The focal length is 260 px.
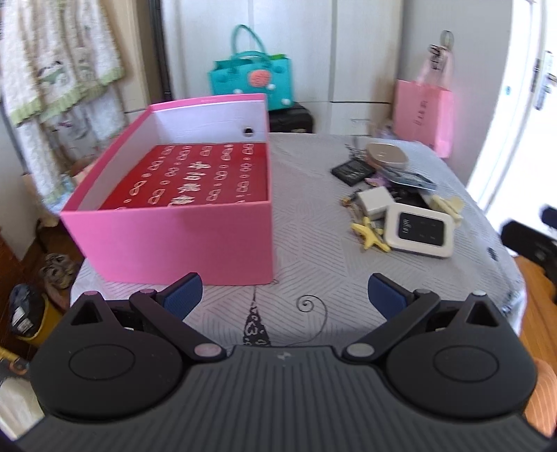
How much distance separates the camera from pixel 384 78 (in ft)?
3.65

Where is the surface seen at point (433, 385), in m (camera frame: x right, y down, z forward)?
(0.033, 0.037, 0.041)

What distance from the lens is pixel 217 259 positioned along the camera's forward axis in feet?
0.77

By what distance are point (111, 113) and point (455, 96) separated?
4.840ft

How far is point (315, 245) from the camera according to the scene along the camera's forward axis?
30.9 centimetres

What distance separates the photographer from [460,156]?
774 mm

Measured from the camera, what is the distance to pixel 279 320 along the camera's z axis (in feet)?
0.78

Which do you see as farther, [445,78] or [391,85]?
[391,85]

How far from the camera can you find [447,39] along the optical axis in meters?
0.68

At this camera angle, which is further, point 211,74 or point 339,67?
point 339,67

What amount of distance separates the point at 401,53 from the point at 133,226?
4.522ft

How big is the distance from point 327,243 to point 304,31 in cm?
101.5

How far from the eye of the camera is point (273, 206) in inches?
14.29

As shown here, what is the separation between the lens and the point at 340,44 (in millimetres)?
968

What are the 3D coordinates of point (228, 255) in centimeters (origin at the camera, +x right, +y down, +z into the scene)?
(-4.9, 3.6, 23.1)

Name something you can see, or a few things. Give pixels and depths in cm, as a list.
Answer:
- black card (352, 171): 41.3 cm
- grey table (313, 250): 30.4 cm
- round tin (386, 155): 42.6 cm
- pink box (181, 236): 21.2 cm
- dark screen (419, 235): 29.3 cm
- white cube charger (375, 202): 33.1 cm

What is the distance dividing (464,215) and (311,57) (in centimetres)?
96.8

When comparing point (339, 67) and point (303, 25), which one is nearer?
point (303, 25)
